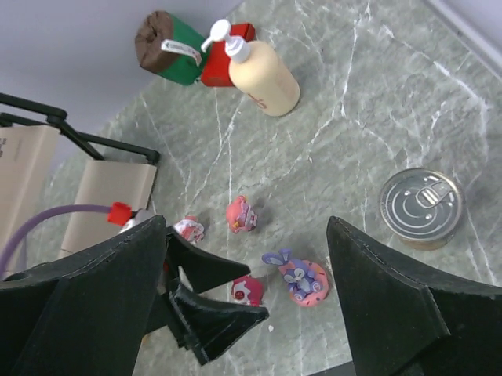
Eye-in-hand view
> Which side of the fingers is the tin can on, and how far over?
16.5 cm to the right.
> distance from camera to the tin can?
30.1 cm.
